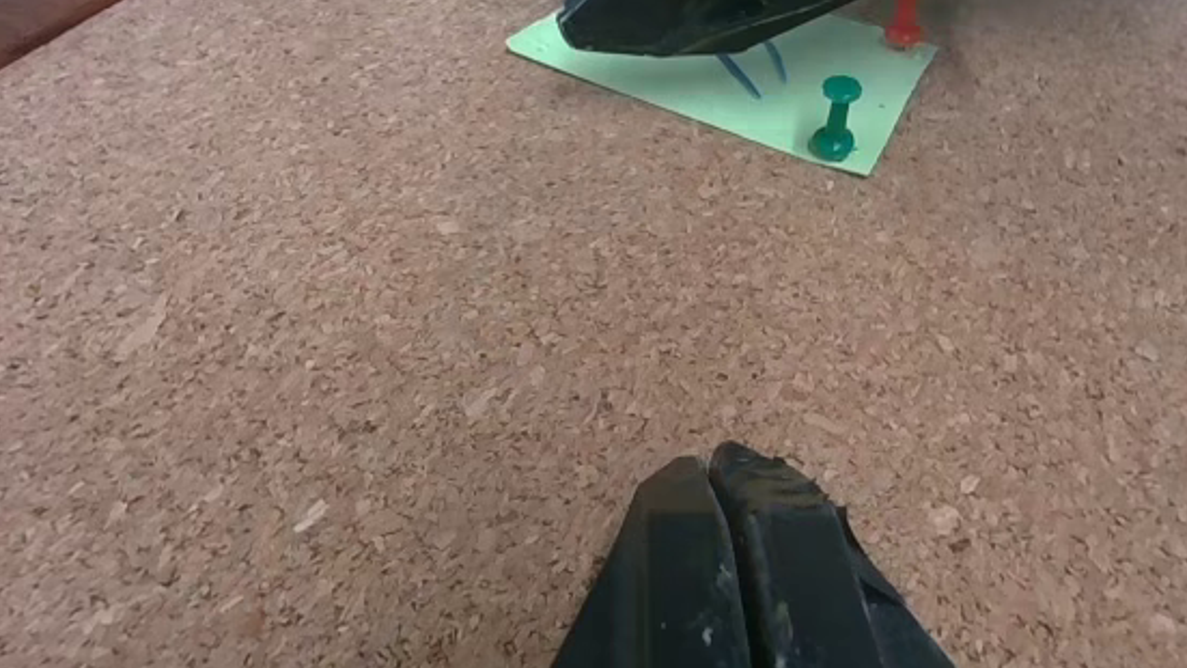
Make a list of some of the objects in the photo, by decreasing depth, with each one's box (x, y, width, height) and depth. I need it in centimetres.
1. green paper note: [506, 15, 429, 160], 16.1 cm
2. green push pin: [808, 75, 54, 89], 14.8 cm

